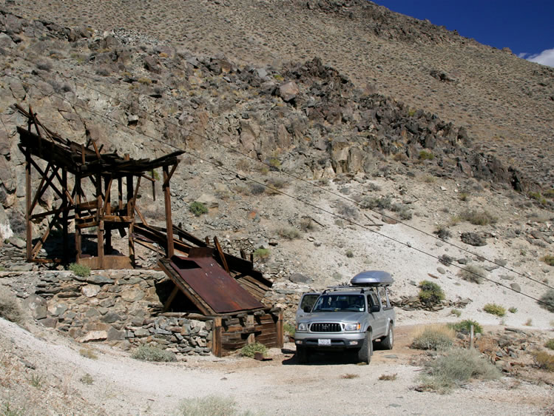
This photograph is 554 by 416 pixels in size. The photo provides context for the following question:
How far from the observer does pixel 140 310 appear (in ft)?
42.4

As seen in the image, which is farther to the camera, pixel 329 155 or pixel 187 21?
pixel 187 21

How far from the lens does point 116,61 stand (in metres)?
35.2

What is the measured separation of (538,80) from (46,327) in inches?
2899

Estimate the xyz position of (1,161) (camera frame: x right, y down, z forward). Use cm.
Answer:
(-1183, -198, 2055)

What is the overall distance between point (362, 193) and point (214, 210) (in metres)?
10.4

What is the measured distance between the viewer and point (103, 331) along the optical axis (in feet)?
39.6

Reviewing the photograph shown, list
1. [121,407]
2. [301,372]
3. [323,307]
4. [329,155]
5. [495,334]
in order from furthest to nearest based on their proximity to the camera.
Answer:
[329,155] → [495,334] → [323,307] → [301,372] → [121,407]

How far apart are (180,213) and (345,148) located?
47.7 ft

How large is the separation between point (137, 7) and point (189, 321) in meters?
57.0

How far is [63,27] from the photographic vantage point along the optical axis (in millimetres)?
38768

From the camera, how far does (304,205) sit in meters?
28.7

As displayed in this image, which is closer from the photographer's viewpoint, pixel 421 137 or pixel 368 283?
pixel 368 283

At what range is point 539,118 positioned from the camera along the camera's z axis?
56.2 m

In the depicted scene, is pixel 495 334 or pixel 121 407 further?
pixel 495 334

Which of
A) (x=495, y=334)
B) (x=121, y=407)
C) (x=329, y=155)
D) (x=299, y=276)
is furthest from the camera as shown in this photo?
(x=329, y=155)

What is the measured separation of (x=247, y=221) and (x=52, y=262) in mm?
11335

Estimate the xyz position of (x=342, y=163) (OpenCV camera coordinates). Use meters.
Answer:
(4.62, -3.18, 34.07)

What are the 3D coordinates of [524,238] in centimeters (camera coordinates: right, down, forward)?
(1494, 185, 2892)

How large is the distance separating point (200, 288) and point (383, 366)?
5242 mm

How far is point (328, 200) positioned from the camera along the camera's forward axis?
29.8 m

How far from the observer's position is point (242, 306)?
539 inches

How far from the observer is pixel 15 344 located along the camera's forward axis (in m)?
7.42
